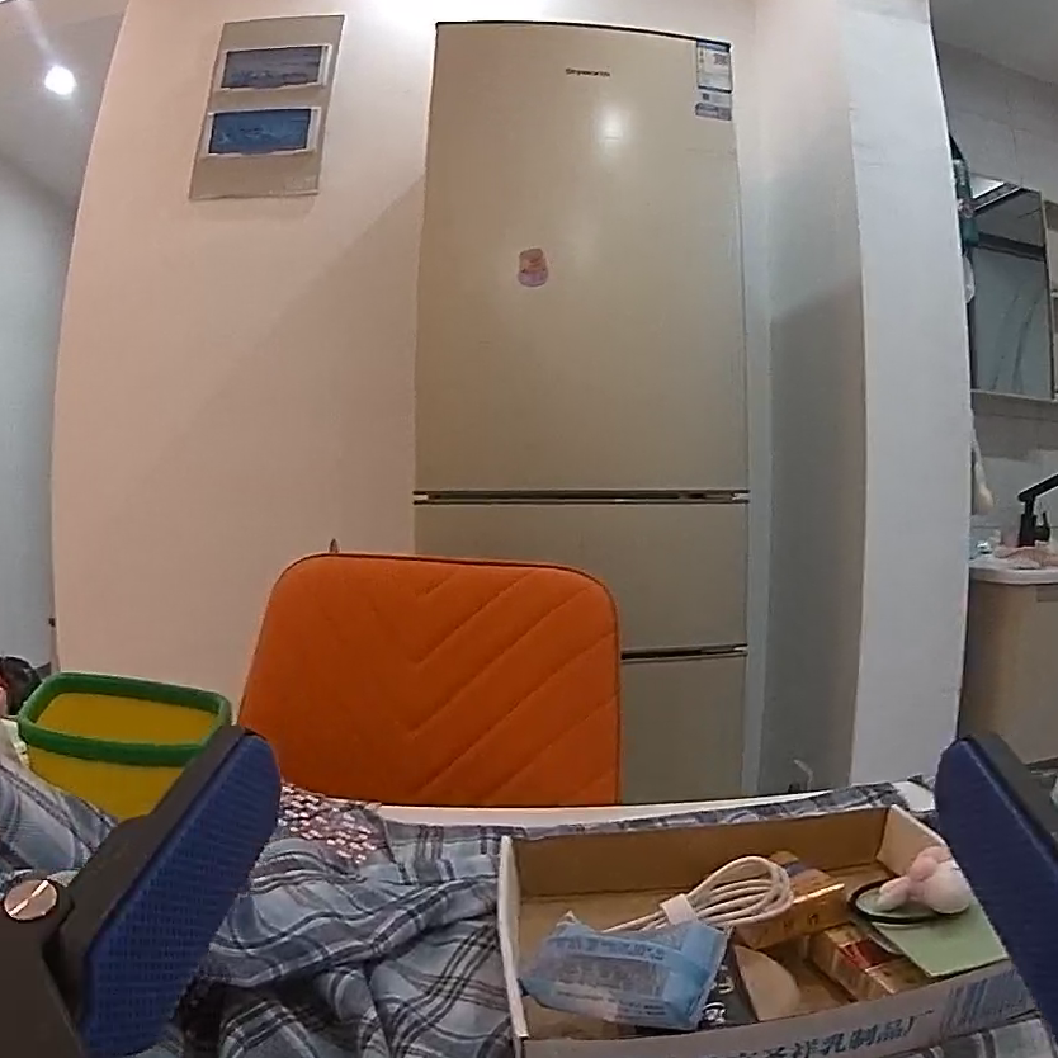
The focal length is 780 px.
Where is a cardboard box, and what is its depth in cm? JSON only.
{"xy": [594, 877], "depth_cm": 41.4}
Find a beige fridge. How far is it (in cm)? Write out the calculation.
Pixel: (580, 326)
Edges: (416, 410), (744, 413)
Span in pixels = √((744 - 416)² + (413 - 410)²) = 328 px
Actual span ≈ 51.7 cm
Depth = focal length × actual span / span in pixels = 780 × 51.7 / 328 = 122.9 cm
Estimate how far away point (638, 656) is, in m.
1.21
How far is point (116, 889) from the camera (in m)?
0.07
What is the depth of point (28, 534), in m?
2.76
